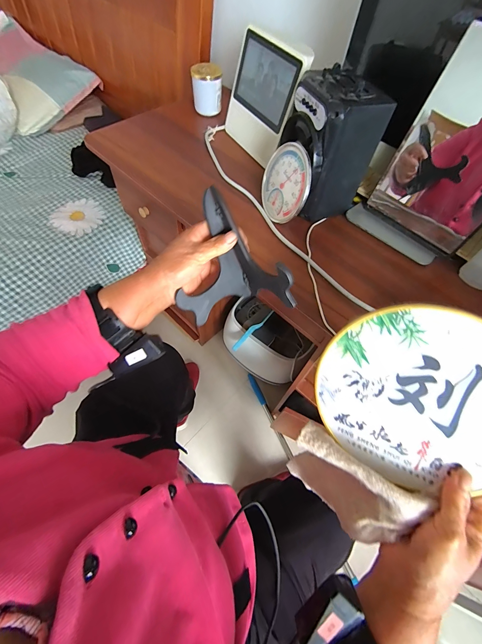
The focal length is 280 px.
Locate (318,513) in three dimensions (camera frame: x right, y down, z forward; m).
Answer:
(0.138, 0.341, 0.496)

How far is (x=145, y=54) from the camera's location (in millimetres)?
902

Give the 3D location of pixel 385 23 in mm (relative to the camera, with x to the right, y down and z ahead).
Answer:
(238, -492, 459)

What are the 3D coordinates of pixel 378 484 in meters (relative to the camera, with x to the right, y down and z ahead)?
(0.138, 0.163, 0.279)

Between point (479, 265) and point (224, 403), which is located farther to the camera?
point (224, 403)

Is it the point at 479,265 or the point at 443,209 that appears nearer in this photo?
the point at 479,265

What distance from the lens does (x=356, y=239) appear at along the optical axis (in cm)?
51.3

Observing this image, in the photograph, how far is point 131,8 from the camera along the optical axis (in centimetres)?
80.6

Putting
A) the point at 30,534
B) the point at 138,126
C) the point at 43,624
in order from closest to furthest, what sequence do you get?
1. the point at 43,624
2. the point at 30,534
3. the point at 138,126

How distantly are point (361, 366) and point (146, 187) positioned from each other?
1.934 feet

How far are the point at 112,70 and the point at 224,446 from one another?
4.695 ft

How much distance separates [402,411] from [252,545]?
328 mm

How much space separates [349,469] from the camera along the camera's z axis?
30.0cm

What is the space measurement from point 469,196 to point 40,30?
6.072 ft

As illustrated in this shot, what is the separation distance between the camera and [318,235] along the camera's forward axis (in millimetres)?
517

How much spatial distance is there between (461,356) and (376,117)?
353 mm

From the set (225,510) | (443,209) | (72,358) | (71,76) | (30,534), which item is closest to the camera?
(30,534)

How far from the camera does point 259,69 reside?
539mm

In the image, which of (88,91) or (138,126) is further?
(88,91)

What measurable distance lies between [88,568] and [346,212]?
597 millimetres

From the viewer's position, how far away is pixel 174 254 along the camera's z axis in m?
0.329

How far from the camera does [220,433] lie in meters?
0.990

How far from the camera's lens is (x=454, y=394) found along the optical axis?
261 millimetres
